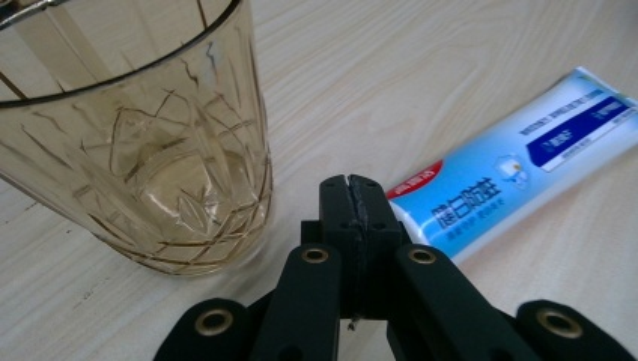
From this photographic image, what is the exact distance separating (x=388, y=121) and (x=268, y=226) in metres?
0.091

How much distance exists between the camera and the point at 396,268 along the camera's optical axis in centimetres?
7.1

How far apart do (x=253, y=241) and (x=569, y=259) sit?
0.461ft

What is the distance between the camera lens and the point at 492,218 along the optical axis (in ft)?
0.468

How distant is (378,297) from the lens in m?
0.080

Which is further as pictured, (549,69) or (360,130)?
(549,69)

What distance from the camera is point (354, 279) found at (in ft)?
0.260

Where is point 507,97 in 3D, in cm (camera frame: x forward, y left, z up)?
(19.9, -11.6, 5.1)

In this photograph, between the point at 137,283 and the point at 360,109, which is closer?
the point at 137,283

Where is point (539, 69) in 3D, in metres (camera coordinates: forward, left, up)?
(0.213, -0.145, 0.073)

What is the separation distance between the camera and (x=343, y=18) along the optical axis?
0.242 meters

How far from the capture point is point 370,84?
203mm

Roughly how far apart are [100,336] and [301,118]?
0.137 m

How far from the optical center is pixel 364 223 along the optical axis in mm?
82

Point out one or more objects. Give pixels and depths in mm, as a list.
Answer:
- tube (518, 158): 152 mm

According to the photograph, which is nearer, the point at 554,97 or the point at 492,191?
the point at 492,191

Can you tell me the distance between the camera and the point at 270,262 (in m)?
0.142

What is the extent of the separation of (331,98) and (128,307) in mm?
147
